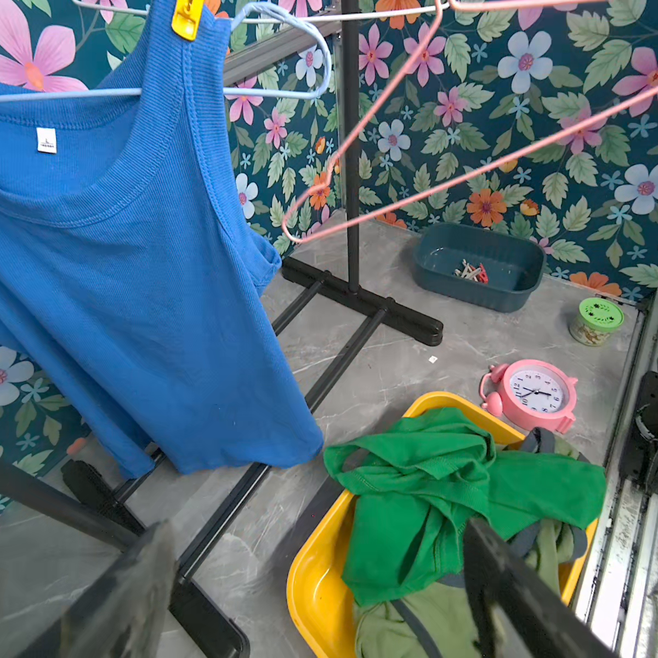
Prompt: Would the gripper still be short of the yellow clothespin near (186,26) after advancing 4 inches in the direction it points? Answer in JSON.
Response: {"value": true}

Prompt: in gripper-cam coordinates, is the yellow clothespin near (186,26) an up move or a down move? Answer in JSON.
Response: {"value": "up"}

Prompt: lateral offset of the yellow clothespin near (186,26) from the gripper fingers? I need it in inches. Answer in JSON. Count left as positive.
Response: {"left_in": 2.9}

